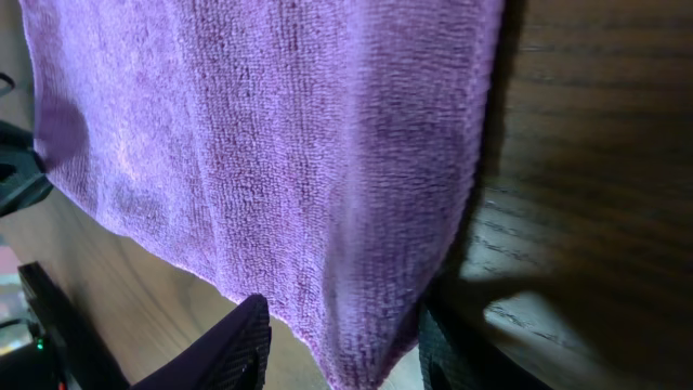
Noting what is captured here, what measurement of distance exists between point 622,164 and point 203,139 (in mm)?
128

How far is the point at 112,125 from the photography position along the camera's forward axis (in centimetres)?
19.7

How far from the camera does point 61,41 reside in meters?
0.218

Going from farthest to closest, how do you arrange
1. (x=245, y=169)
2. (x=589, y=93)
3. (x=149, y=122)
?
(x=149, y=122) > (x=245, y=169) > (x=589, y=93)

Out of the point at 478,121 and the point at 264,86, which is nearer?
the point at 478,121

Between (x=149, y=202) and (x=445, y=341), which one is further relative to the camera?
(x=149, y=202)

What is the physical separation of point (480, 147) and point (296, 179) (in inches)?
2.32

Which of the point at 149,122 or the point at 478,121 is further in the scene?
the point at 149,122

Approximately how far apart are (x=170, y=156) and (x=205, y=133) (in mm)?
40

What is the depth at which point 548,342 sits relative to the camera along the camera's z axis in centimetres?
7.7

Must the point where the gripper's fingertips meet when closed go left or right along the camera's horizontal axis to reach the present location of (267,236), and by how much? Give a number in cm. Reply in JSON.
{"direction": "left", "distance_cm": 2.7}

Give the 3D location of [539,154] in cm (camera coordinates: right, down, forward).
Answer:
(4.0, -0.8, 7.0)

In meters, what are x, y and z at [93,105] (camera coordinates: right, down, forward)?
(-0.149, -0.053, 0.208)

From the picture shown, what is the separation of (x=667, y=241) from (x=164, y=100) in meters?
0.175

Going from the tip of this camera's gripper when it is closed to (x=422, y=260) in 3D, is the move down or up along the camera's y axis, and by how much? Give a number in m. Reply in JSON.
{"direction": "up", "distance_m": 0.018}

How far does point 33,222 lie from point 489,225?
22.13 inches

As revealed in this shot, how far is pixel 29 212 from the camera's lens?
1.439 feet

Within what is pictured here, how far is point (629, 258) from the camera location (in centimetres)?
6.5

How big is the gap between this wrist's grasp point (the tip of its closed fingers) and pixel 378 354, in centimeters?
1.5

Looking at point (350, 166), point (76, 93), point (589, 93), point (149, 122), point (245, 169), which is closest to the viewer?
point (589, 93)

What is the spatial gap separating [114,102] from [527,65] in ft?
0.664

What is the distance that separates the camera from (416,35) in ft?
0.252

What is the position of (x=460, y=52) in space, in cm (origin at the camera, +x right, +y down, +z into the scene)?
(2.5, -3.0, 7.4)

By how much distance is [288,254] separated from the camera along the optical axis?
12.5cm

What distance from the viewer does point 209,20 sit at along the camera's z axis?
0.119 metres

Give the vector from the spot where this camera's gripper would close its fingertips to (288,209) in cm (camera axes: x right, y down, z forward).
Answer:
(-1.8, -2.9, 2.5)

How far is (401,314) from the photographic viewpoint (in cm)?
9.4
